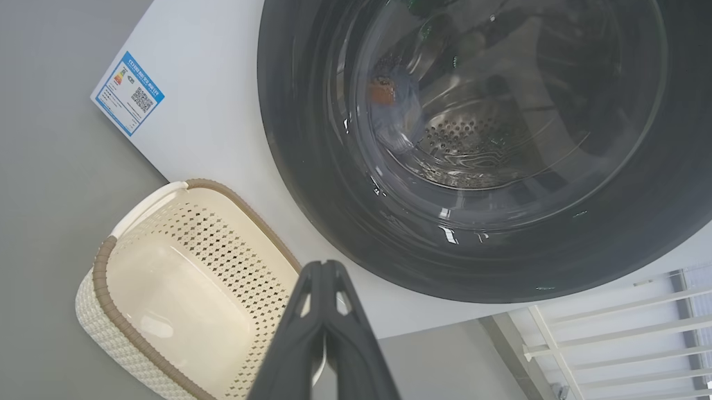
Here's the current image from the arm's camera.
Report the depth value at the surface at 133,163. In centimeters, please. 48.9 cm
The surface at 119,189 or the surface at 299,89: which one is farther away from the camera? the surface at 119,189
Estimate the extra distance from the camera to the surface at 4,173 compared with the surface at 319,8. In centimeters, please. 4.9 cm
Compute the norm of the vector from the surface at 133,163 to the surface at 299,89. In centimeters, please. 31.8 cm
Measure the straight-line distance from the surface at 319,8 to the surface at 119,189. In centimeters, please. 37.3 cm
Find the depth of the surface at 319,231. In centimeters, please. 44.1 cm
